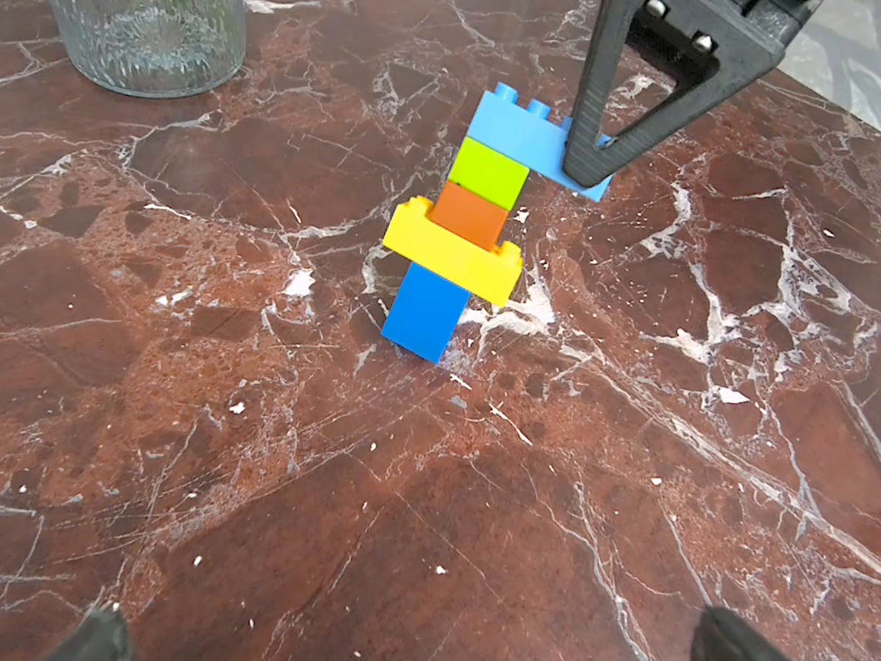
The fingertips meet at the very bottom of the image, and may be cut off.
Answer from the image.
Within 2.3 cm, is the end effector aimed at the lime green brick seen at (488, 168)? Answer: no
gripper to the long yellow bar seen at (448, 248): go left or go right? Answer: right
how far to strafe and how far to raise or lower to aim at the long blue top bar seen at (518, 125)
(in cm) Answer: 4.7 right, 4.8 up
Would a 9 cm advance of the TCP along its approach vector fall short of the lime green brick seen at (488, 168)? Answer: yes
